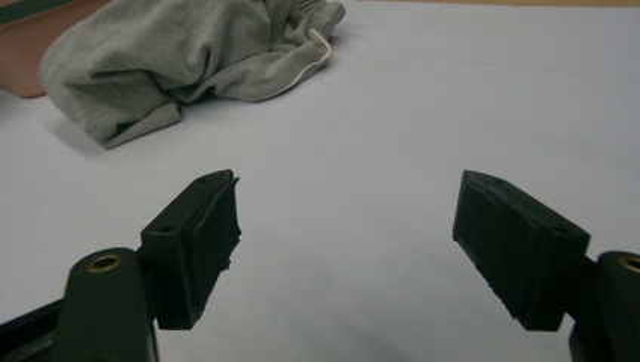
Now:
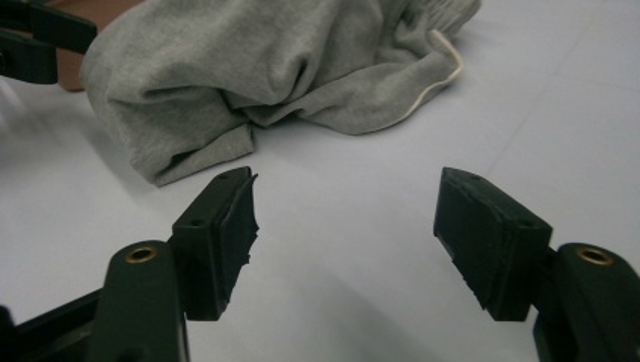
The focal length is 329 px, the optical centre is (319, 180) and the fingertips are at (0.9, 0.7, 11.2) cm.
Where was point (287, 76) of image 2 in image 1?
[197, 60]
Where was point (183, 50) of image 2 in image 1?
[118, 43]
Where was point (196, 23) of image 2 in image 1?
[128, 26]
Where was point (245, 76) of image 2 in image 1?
[166, 60]
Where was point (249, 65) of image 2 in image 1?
[168, 53]
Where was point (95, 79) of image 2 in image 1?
[52, 74]
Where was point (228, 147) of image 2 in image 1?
[160, 116]
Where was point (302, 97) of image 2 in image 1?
[212, 76]
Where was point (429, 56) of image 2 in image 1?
[304, 45]
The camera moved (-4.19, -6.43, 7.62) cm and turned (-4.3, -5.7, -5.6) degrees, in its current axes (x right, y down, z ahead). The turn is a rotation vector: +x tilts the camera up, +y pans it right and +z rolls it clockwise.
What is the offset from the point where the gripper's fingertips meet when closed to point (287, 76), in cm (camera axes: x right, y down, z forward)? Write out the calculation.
Match in image 1: (197, 60)
Lens distortion: small
Without the rotation = (197, 60) rotated by (4.3, 5.7, 5.6) degrees = (243, 25)
Disparity in y = 25 − 76 = -51 px
Pixels from centre = 25 − 180 = -155 px
Depth = (focal length × move down − pixels from centre × move ahead) ÷ disparity = (329 × (-6.43) − (-155) × 7.62) ÷ (-51) = (-2115.47 − (-1181.1)) ÷ (-51) = -934.37 ÷ (-51) = 18.3 cm
Right of the camera = (x − centre x) × depth ÷ focal length = (287 − 319) × 18.3 ÷ 329 = -1.8 cm
Down from the camera = (y − centre y) × depth ÷ focal length = (76 − 180) × 18.3 ÷ 329 = -5.8 cm
Offset = (right, down, depth) − fingertips = (-1.8, -5.8, 18.3) − (0.9, 0.7, 11.2) = (-2.7, -6.5, 7.1) cm
Would closing now pinch that exact spot? no
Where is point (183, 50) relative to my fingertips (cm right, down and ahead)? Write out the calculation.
Match in image 1: (118, 43)
Lens distortion: small
Without the rotation = (118, 43) rotated by (4.3, 5.7, 5.6) degrees = (169, 4)
Disparity in y = 4 − 50 = -46 px
Pixels from centre = 4 − 180 = -176 px
Depth = (focal length × move down − pixels from centre × move ahead) ÷ disparity = (329 × (-6.43) − (-176) × 7.62) ÷ (-46) = (-2115.47 − (-1341.12)) ÷ (-46) = -774.35 ÷ (-46) = 16.8 cm
Right of the camera = (x − centre x) × depth ÷ focal length = (183 − 319) × 16.8 ÷ 329 = -6.9 cm
Down from the camera = (y − centre y) × depth ÷ focal length = (50 − 180) × 16.8 ÷ 329 = -6.6 cm
Offset = (right, down, depth) − fingertips = (-6.9, -6.6, 16.8) − (0.9, 0.7, 11.2) = (-7.8, -7.3, 5.6) cm
Would closing now pinch that exact spot? no
